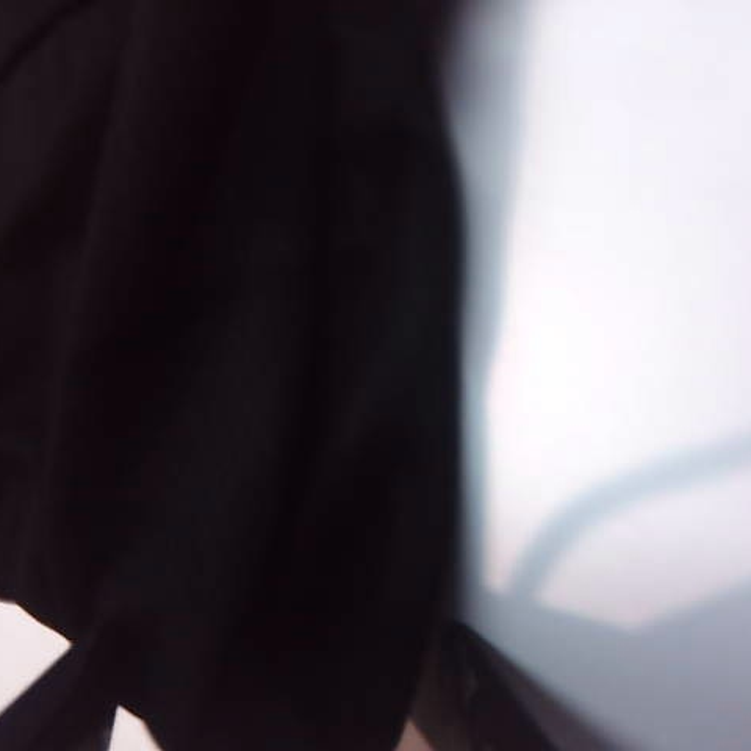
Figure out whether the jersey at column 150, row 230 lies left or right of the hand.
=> With the gripper as reference, the jersey at column 150, row 230 sits to the left.
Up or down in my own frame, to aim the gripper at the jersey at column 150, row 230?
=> To aim directly at the jersey at column 150, row 230, the end effector must shift, in its own frame, up.
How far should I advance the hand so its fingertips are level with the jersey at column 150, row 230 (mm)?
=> The gripper's remaining advance to be level with the jersey at column 150, row 230 is 47 millimeters.
